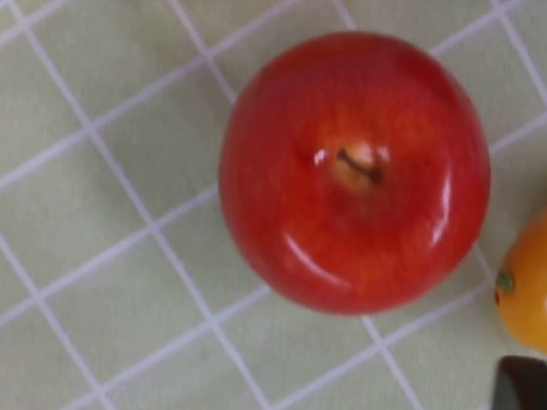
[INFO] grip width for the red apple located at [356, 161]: 77 mm
